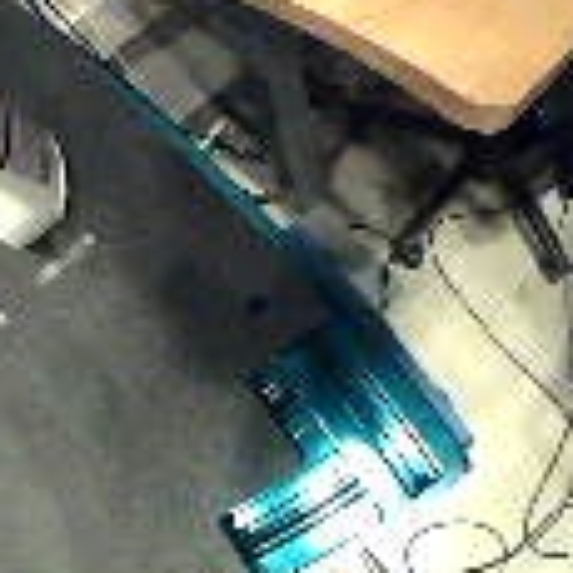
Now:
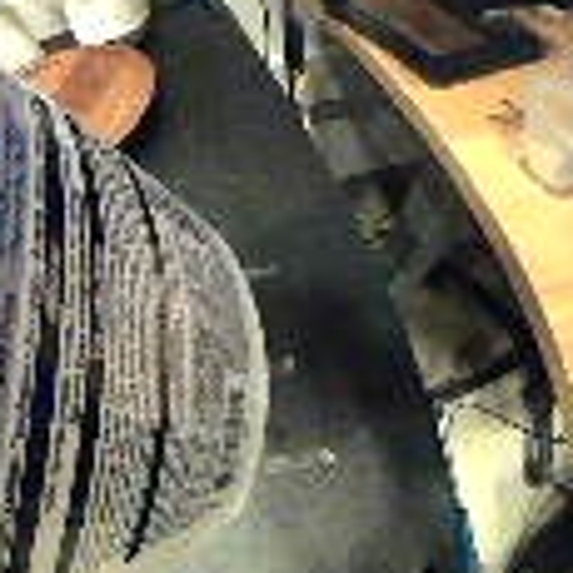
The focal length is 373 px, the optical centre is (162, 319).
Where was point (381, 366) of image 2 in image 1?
[120, 141]
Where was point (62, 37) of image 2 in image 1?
out of view
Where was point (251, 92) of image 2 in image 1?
[8, 31]
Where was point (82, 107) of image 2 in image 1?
out of view
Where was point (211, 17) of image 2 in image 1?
out of view
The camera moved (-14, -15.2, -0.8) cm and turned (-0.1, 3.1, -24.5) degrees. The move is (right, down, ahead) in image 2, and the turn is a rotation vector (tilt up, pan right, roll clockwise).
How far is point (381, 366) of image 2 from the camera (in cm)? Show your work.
Same point in image 1: (120, 141)
Lens distortion: too large to triangulate
Depth by eye ≈ 23.6 cm
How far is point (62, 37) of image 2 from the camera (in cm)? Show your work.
Same point in image 1: out of view, so can't triangulate
Depth by eye ≈ 52.2 cm
